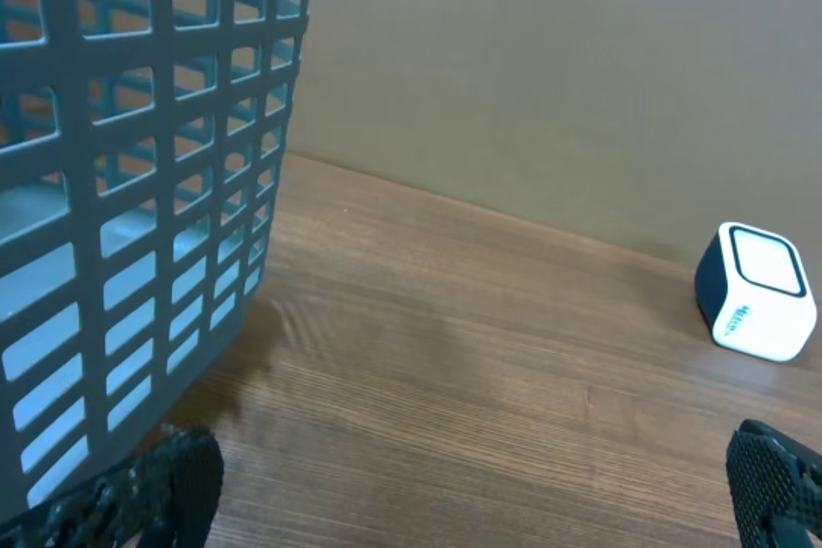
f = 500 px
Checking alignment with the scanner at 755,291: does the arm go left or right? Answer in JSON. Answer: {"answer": "right"}
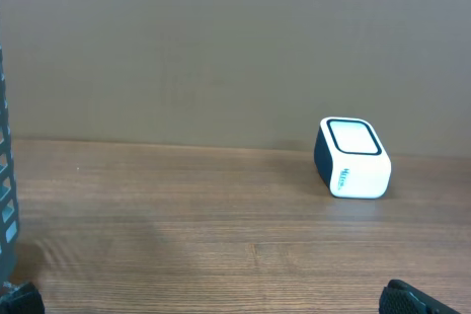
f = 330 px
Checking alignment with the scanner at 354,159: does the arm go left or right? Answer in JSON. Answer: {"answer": "right"}
